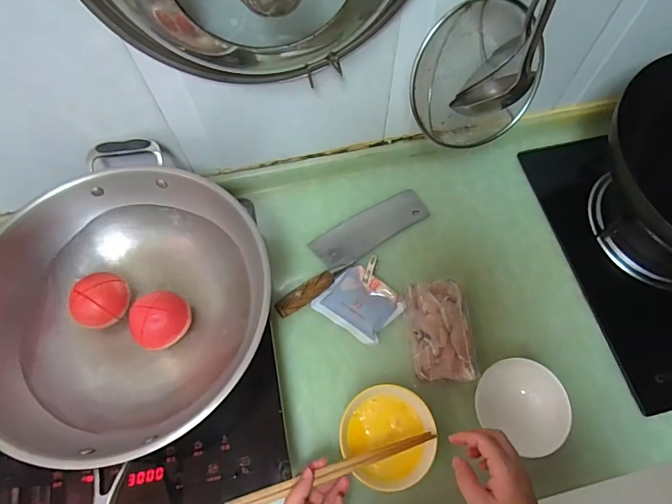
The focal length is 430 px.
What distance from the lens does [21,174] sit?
63.0 centimetres

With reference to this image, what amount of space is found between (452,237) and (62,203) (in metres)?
0.544

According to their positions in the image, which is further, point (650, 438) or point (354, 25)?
point (650, 438)

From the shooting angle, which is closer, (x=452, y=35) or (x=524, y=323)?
(x=452, y=35)

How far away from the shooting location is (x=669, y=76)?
637 millimetres

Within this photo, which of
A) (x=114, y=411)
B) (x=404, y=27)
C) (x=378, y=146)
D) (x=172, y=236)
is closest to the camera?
(x=114, y=411)

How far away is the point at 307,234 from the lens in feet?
2.222

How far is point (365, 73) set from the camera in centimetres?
55.9

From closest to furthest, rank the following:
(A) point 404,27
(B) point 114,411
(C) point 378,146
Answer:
(B) point 114,411 → (A) point 404,27 → (C) point 378,146

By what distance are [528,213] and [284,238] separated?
391mm

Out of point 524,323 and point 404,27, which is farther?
point 524,323

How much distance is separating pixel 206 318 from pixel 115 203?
194mm

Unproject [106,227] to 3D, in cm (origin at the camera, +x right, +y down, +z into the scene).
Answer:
(-29.9, -3.2, 56.8)

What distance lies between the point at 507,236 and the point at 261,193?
39.1 centimetres

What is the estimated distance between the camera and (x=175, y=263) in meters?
0.571

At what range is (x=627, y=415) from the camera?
1.846 ft

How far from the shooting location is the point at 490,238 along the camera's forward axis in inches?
26.26

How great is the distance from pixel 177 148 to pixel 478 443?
1.763 feet

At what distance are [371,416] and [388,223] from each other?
0.954ft

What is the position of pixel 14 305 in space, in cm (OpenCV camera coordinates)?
(-38.1, 6.3, 51.9)

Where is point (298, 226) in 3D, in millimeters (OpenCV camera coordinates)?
(-59, -41, 677)

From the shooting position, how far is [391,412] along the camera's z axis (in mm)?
532

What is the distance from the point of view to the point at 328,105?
0.604 meters
